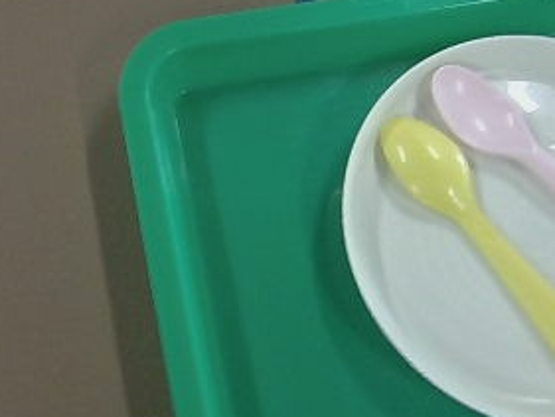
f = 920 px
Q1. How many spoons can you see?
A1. There are two spoons.

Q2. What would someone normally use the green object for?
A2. It is a tray, normally used for carrying or serving food and dishes.

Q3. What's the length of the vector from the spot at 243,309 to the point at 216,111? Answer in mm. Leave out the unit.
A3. 96

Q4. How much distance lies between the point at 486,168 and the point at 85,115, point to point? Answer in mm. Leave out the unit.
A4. 194

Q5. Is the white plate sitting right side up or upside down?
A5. The white plate is sitting right side up.

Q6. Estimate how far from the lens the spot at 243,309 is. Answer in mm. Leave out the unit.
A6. 422

